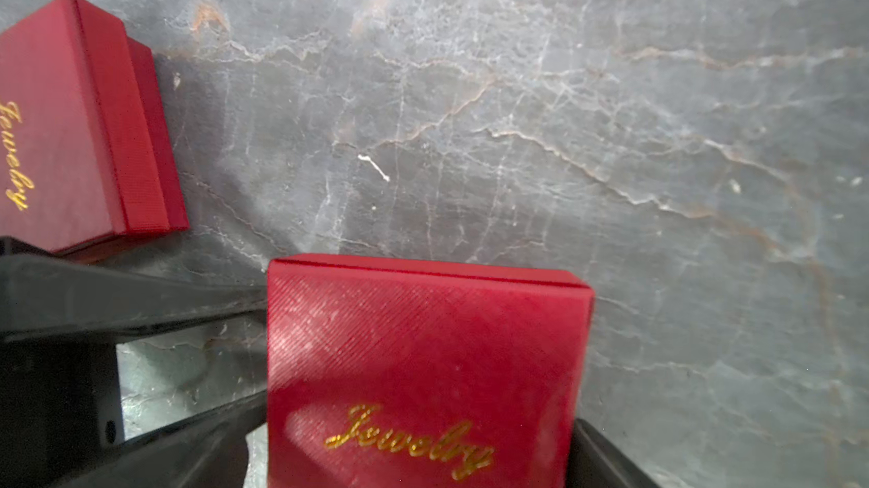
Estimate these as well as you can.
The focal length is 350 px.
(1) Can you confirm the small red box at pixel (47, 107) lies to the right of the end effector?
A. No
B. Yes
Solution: A
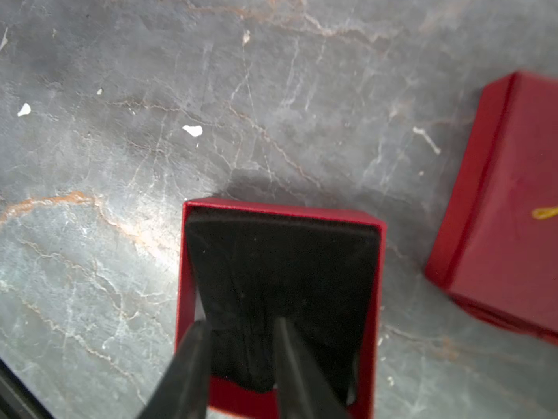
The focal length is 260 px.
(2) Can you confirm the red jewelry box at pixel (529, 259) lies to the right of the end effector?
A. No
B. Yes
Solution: B
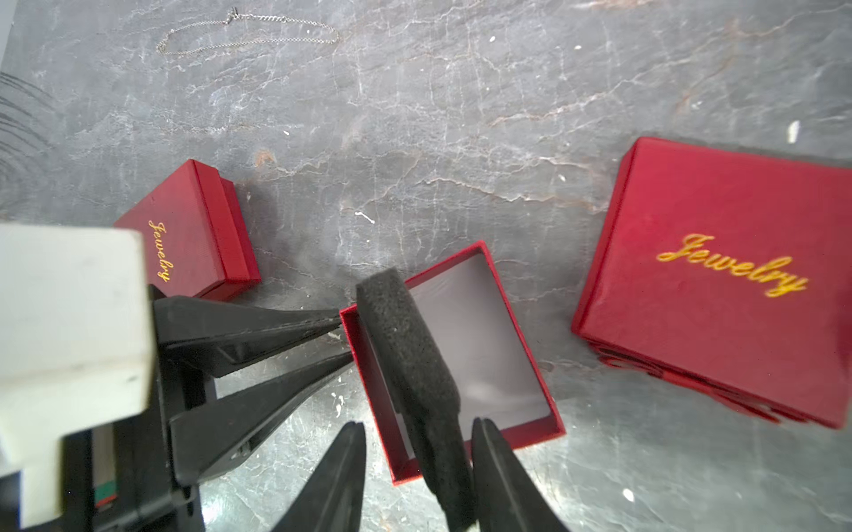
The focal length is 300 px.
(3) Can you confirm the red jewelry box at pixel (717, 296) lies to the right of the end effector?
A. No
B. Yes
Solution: B
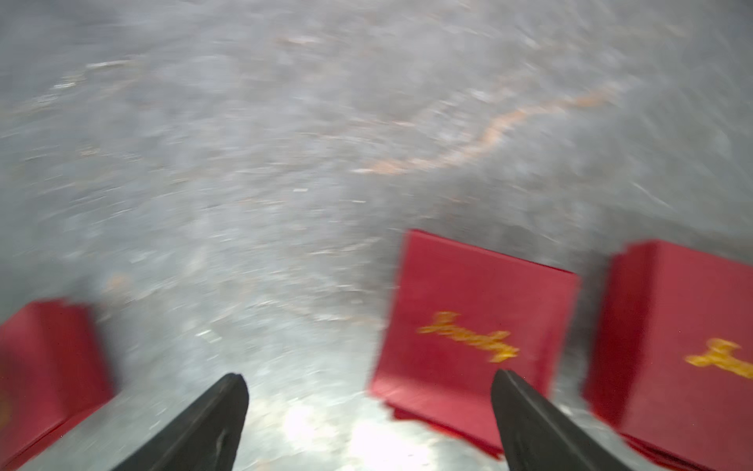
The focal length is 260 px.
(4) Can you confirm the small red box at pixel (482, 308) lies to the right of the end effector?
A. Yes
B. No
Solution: A
